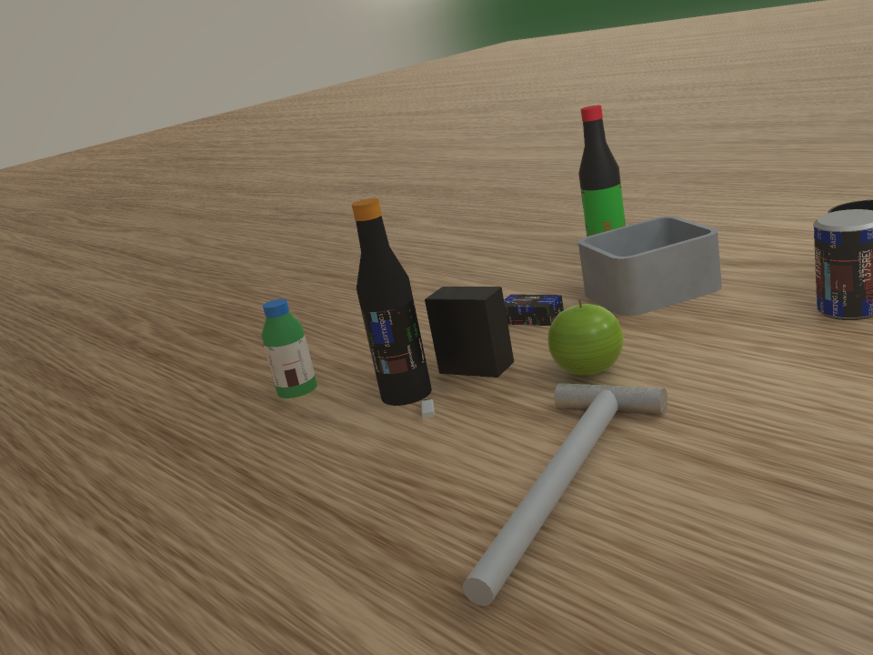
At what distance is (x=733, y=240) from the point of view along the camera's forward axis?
1.351 metres

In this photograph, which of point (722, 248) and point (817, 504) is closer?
point (817, 504)

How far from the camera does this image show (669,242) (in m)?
1.263

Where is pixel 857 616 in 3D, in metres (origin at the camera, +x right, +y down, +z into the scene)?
(0.273, 0.188, 0.582)

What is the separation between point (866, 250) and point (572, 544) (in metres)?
0.512

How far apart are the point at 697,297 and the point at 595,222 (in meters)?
0.239

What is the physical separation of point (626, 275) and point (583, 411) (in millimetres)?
268

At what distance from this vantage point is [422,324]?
1.259 m

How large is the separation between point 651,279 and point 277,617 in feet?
2.147

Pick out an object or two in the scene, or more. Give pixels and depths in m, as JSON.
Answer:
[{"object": "hammer", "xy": [556, 477], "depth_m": 0.767}, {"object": "bottle", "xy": [599, 177], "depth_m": 1.312}]

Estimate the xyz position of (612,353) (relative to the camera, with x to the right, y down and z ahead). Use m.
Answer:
(0.190, 0.028, 0.968)

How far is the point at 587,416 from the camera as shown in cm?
85.6

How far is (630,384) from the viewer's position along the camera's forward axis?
96.0cm

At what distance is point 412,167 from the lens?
2457 millimetres

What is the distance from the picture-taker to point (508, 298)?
1.211 metres

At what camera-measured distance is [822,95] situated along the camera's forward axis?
2.327m

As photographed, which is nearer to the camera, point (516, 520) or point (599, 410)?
point (516, 520)

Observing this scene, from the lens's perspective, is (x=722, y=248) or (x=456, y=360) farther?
(x=722, y=248)
